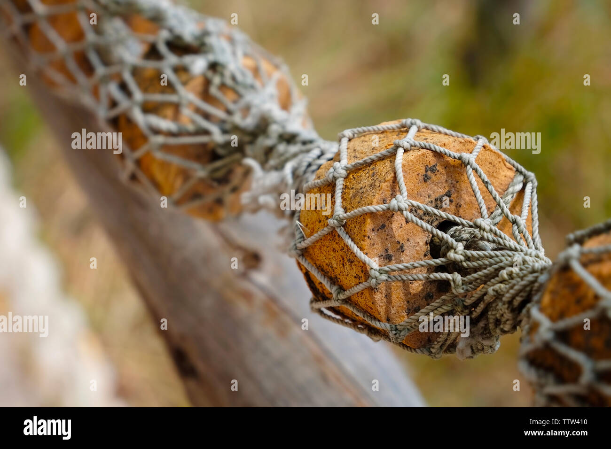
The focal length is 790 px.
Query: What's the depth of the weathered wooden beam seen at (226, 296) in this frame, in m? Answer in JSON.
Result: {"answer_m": 0.395}
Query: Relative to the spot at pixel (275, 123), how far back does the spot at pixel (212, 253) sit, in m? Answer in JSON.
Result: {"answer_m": 0.084}
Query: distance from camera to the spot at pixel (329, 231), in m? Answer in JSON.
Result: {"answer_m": 0.256}
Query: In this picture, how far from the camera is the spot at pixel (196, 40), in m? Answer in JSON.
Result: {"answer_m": 0.347}
